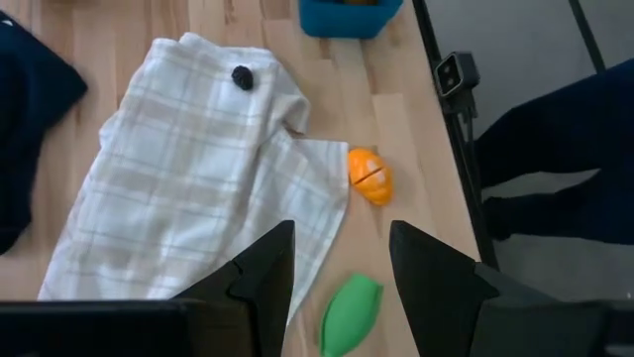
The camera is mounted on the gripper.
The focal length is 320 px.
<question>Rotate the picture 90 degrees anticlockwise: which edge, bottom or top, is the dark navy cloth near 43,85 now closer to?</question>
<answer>Bottom</answer>
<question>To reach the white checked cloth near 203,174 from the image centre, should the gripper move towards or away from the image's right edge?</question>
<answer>Away from</answer>
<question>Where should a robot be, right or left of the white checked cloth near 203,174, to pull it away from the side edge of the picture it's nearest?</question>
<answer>Right</answer>
